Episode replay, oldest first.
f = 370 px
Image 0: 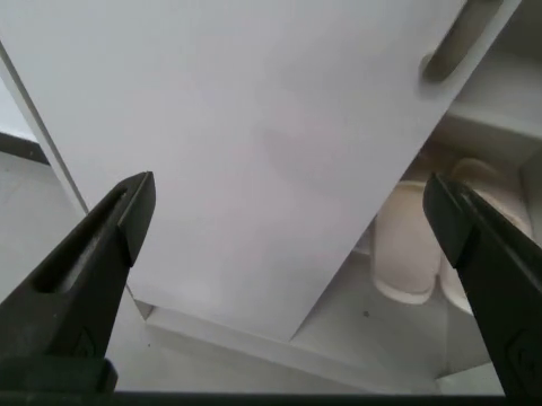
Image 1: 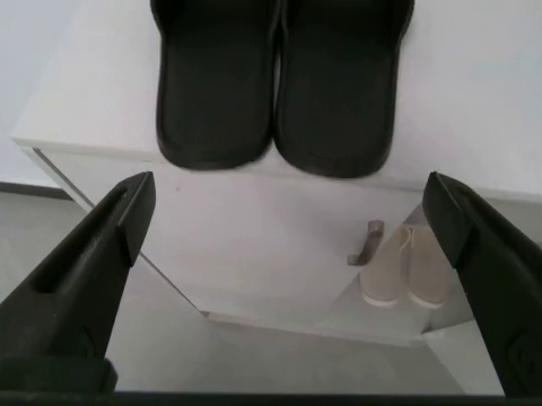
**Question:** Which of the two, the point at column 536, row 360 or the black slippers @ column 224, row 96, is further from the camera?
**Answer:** The black slippers @ column 224, row 96

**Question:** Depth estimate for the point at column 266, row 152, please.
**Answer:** Approx. 9.6 inches

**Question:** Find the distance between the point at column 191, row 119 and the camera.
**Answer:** Approx. 9.2 inches

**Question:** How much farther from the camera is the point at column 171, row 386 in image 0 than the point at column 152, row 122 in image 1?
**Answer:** 13.2 inches

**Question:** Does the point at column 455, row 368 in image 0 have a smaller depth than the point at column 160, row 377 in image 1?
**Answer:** Yes

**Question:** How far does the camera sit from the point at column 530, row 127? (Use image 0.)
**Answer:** Approx. 10.0 inches

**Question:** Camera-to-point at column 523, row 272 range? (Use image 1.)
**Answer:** Approx. 3.2 inches

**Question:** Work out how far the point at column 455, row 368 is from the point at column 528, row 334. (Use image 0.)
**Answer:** Approx. 20.5 inches

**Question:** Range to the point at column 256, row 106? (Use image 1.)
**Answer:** Approx. 9.4 inches

